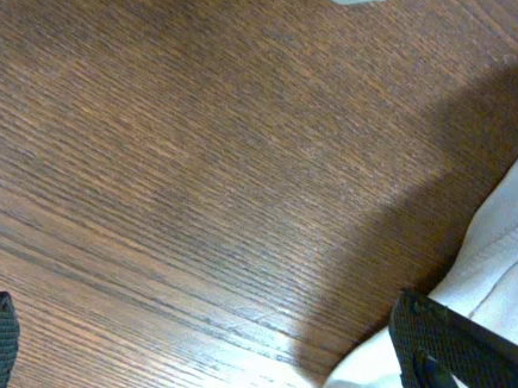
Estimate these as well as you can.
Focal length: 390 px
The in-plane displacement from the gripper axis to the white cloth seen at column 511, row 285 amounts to 13.4 centimetres to the right and 4.5 centimetres down.
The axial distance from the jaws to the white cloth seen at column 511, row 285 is 5.9 centimetres.
